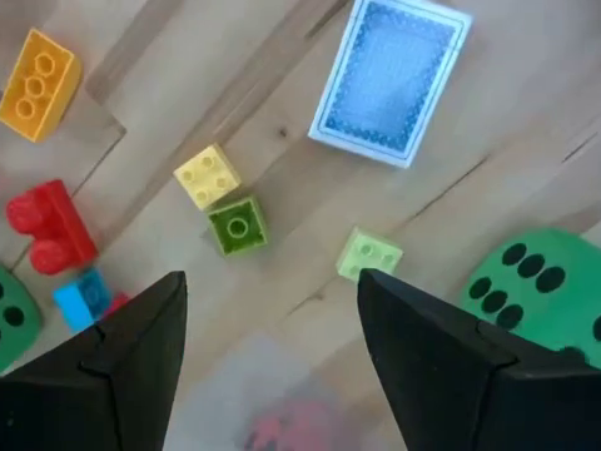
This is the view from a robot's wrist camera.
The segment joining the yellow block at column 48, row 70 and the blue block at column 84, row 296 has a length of 15.4 centimetres.
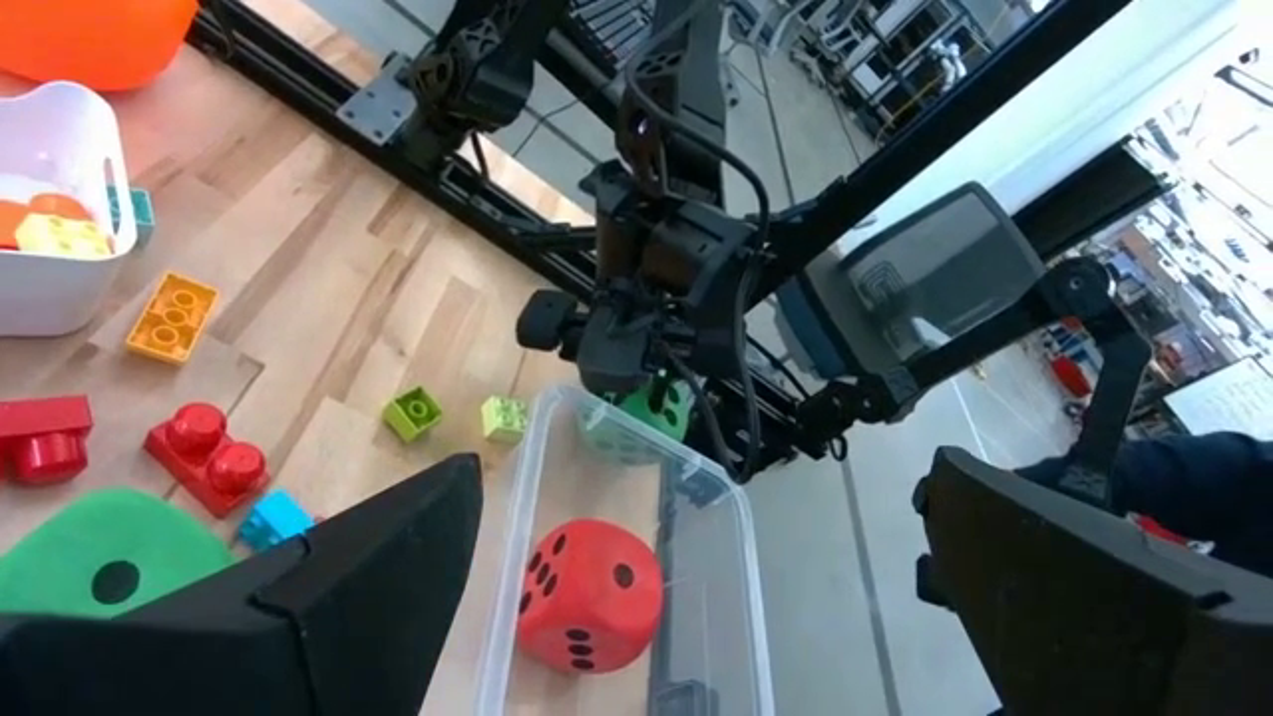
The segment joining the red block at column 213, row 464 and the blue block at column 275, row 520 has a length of 4.6 centimetres.
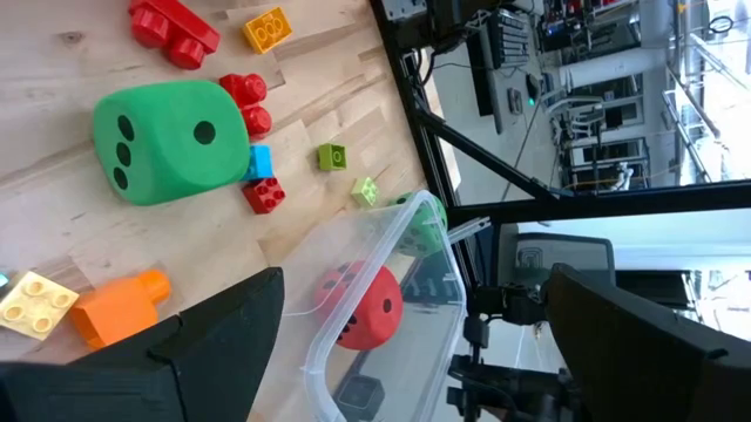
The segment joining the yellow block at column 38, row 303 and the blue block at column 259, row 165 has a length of 19.6 centimetres.
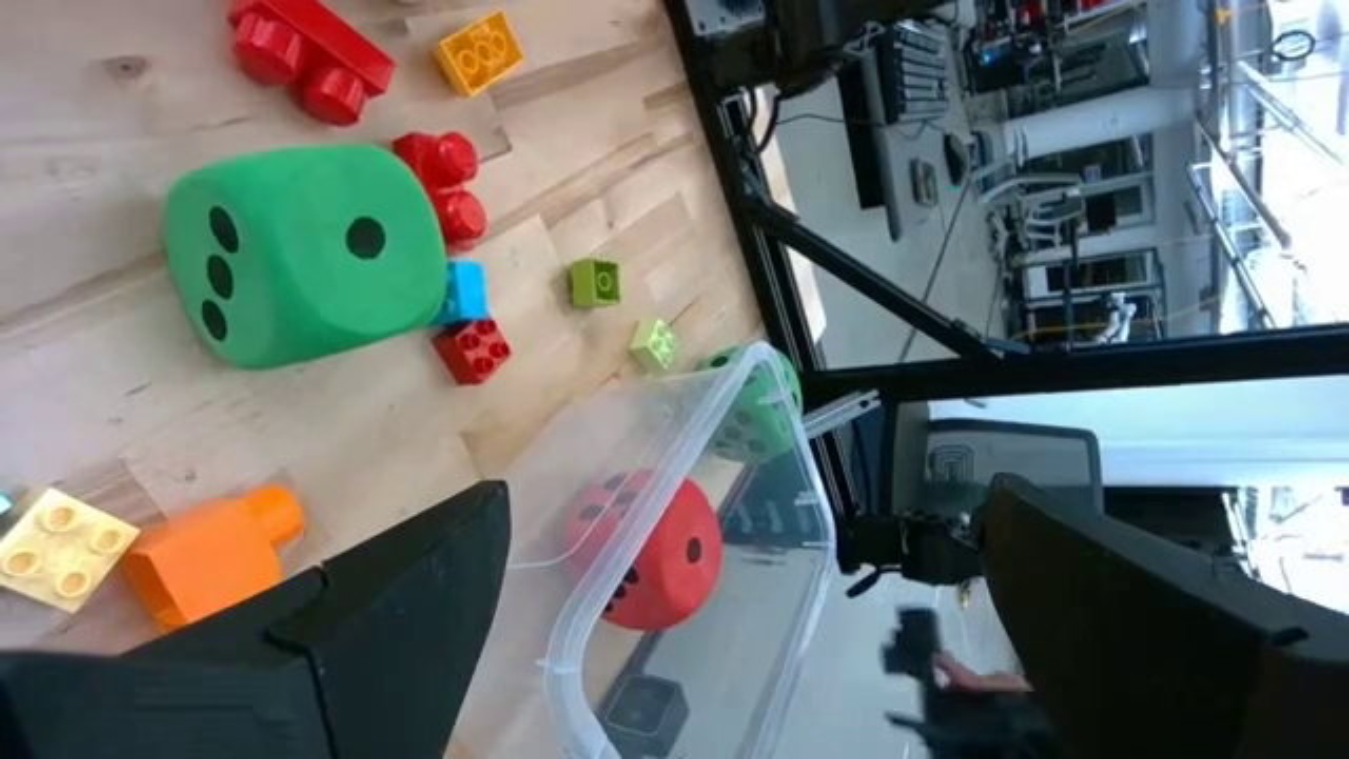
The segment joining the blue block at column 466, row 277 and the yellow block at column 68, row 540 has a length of 20.2 centimetres.
